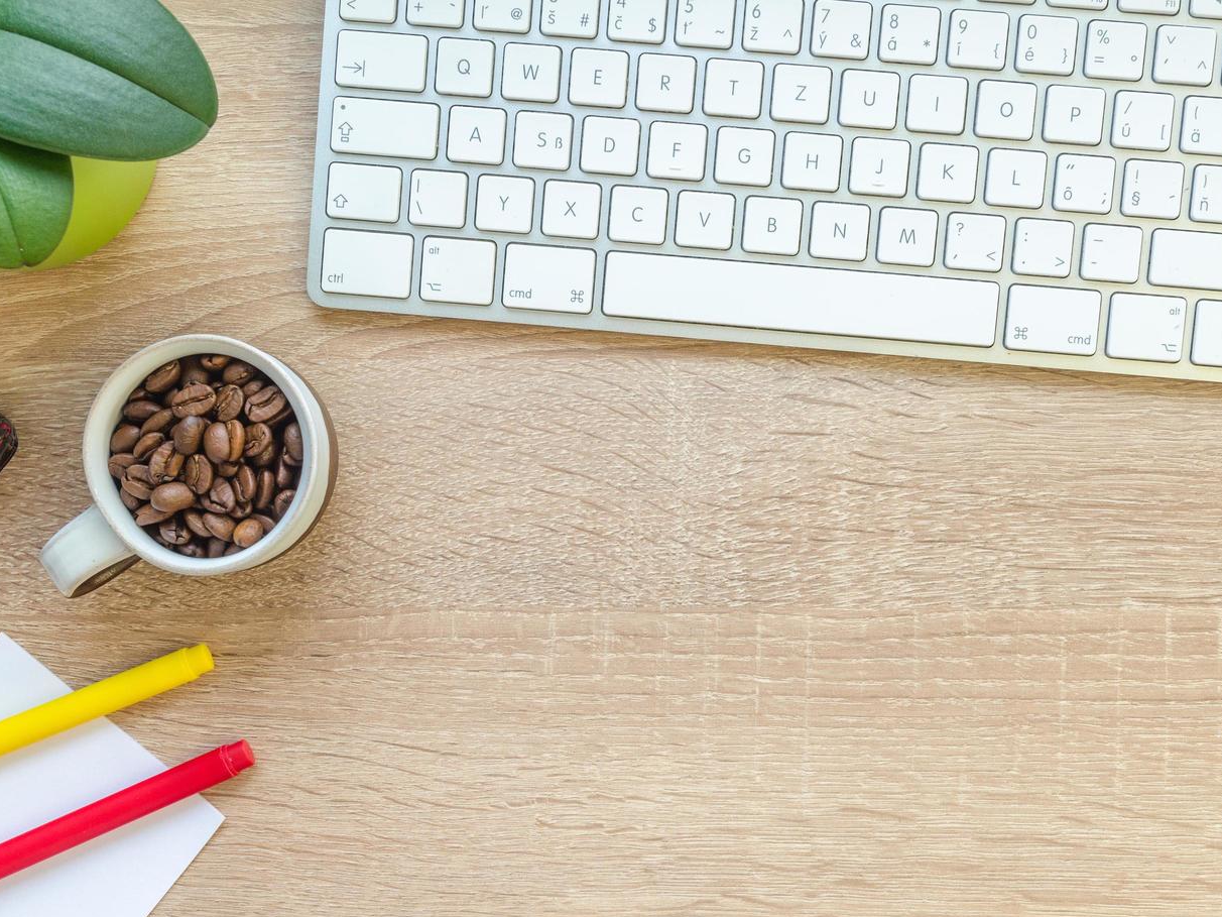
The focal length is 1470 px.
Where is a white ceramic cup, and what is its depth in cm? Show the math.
Position in the image: (116, 525)
Opposite edges: (41, 557), (317, 398)
Apparent size = sqrt((317 - 41)^2 + (557 - 398)^2) = 319 px
Actual size ≈ 8.5 cm
Depth = focal length * actual size / apparent size = 1470 * 8.5 / 319 = 39.2 cm
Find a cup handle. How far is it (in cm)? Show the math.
Position in the image: (85, 554)
Opposite edges: (49, 575), (119, 537)
Apparent size = sqrt((119 - 49)^2 + (575 - 537)^2) = 80 px
Actual size ≈ 2.1 cm
Depth = focal length * actual size / apparent size = 1470 * 2.1 / 80 = 38.6 cm
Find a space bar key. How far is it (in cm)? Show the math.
Position in the image: (800, 299)
Opposite edges: (603, 281), (994, 314)
Apparent size = sqrt((994 - 603)^2 + (314 - 281)^2) = 392 px
Actual size ≈ 11.2 cm
Depth = focal length * actual size / apparent size = 1470 * 11.2 / 392 = 42.0 cm
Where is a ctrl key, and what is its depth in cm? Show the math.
Position in the image: (367, 263)
Opposite edges: (324, 258), (410, 269)
Apparent size = sqrt((410 - 324)^2 + (269 - 258)^2) = 87 px
Actual size ≈ 2.5 cm
Depth = focal length * actual size / apparent size = 1470 * 2.5 / 87 = 42.2 cm
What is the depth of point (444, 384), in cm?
43.3
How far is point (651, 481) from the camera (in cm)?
43.4
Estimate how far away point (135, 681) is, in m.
0.426
